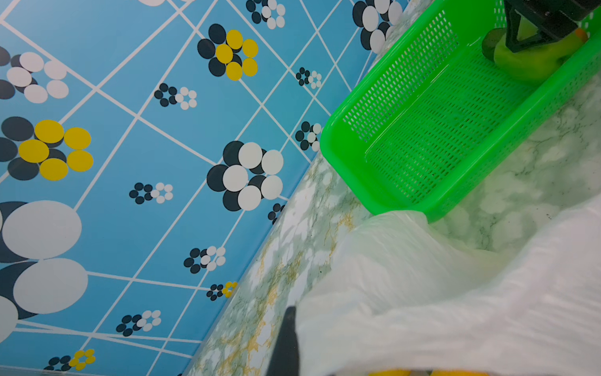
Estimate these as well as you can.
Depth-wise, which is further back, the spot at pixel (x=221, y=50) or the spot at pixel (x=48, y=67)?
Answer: spot at pixel (x=221, y=50)
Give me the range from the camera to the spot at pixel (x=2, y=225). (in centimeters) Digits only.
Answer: 39.5
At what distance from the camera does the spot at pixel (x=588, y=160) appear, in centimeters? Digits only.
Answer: 29.8
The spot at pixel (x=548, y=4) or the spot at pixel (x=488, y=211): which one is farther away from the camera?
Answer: spot at pixel (x=488, y=211)
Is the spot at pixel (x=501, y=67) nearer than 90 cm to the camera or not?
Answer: Yep.
